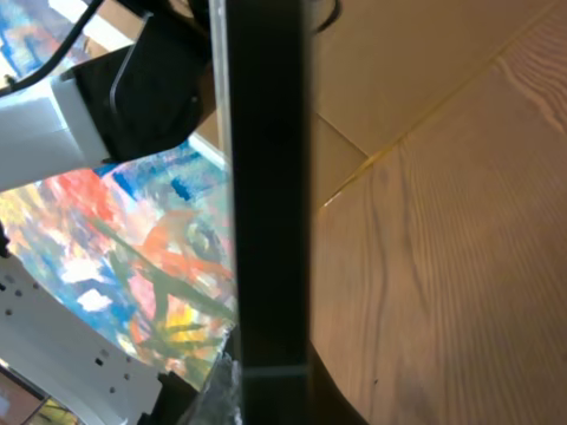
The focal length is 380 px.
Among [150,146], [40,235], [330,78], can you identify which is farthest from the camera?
[40,235]

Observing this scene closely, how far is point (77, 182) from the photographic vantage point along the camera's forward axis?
0.95m

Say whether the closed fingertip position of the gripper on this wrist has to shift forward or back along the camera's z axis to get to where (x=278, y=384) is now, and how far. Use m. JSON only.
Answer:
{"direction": "back", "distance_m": 0.044}

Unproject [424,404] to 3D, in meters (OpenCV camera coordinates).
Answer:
(0.117, 0.160, 0.327)

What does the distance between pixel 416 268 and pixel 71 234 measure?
3.212ft

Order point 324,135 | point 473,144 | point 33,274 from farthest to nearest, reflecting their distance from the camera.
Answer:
point 33,274, point 324,135, point 473,144

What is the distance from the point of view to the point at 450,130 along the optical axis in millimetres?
599

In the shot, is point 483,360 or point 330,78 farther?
point 330,78

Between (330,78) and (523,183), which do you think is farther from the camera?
(330,78)

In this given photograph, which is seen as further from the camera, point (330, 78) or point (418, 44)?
point (330, 78)

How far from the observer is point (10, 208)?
1.04 meters

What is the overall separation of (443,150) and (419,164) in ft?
0.14

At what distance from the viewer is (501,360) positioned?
11.69 inches

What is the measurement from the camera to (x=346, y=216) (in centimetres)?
71.6

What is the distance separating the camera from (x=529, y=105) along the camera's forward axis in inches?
18.69

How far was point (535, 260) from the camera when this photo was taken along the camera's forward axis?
329 mm

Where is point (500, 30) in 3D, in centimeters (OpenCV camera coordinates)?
(34.4, -29.1, 62.9)

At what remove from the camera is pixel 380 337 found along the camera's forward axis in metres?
0.42

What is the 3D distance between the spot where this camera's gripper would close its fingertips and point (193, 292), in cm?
105.9

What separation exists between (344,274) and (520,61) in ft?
1.28

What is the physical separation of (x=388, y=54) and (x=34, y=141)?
61.5 cm

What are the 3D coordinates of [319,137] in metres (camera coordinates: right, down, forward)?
(0.071, -0.151, 0.778)

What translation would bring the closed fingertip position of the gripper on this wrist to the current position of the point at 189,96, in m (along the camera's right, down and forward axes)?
(-0.042, -0.095, 0.101)

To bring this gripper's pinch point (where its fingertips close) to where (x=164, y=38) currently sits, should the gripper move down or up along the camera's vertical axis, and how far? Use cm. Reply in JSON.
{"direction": "up", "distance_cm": 12.1}

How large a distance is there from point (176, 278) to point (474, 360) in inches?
35.46

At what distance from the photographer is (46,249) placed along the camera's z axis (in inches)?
43.87

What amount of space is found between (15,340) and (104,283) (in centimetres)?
93.3
